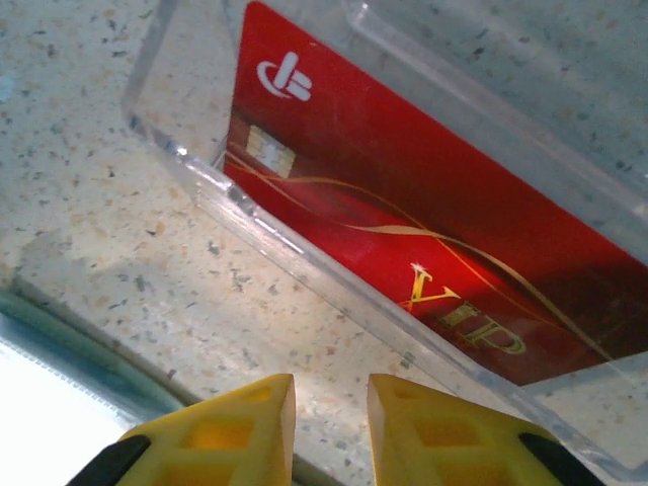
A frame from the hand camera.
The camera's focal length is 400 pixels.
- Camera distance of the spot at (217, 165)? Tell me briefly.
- 11.1cm from the camera.
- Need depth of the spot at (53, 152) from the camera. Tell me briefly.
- About 11.9cm from the camera.
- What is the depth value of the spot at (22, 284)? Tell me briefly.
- The depth is 12.6cm.
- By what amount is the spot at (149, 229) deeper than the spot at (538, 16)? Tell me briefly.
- Roughly 2.2cm.
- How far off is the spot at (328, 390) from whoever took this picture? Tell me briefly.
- The camera is 11.5cm from the spot at (328, 390).
